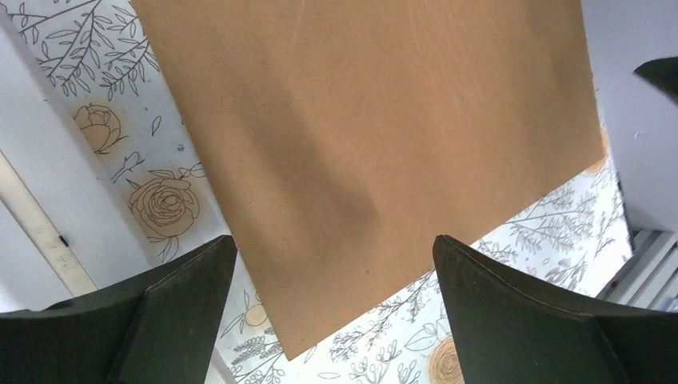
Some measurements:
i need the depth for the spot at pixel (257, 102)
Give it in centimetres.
Close to 16 cm.

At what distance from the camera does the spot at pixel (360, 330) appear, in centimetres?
Around 20 cm.

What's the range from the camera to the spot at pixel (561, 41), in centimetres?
Roughly 26 cm from the viewpoint.

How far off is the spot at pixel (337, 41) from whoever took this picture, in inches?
Approximately 7 in.

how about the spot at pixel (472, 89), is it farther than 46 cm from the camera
no

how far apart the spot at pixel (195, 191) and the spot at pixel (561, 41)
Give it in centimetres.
I'd say 28 cm.

